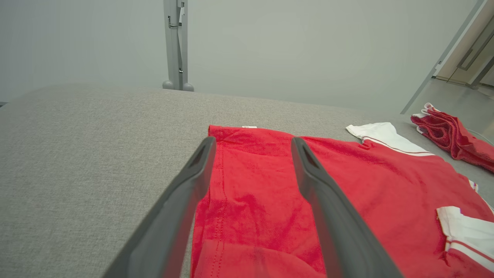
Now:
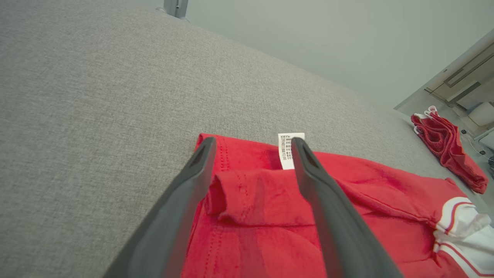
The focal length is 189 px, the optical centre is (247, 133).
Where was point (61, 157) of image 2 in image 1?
[103, 221]
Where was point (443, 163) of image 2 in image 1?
[454, 156]
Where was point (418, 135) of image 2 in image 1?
[423, 134]
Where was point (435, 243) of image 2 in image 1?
[446, 242]
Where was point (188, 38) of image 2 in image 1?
[186, 106]
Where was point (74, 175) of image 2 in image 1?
[113, 232]
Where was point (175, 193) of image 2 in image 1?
on the gripper
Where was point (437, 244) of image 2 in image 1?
[447, 242]
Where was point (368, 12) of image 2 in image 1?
[342, 35]
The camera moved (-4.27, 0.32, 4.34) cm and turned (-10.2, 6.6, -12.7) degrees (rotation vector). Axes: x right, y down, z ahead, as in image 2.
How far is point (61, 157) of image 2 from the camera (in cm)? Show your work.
Same point in image 1: (103, 221)
Lens distortion: too large to triangulate
Depth by eye ≈ 11.6 cm
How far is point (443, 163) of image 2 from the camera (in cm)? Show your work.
Same point in image 1: (454, 156)
Lens distortion: too large to triangulate
Depth by eye ≈ 37.0 cm
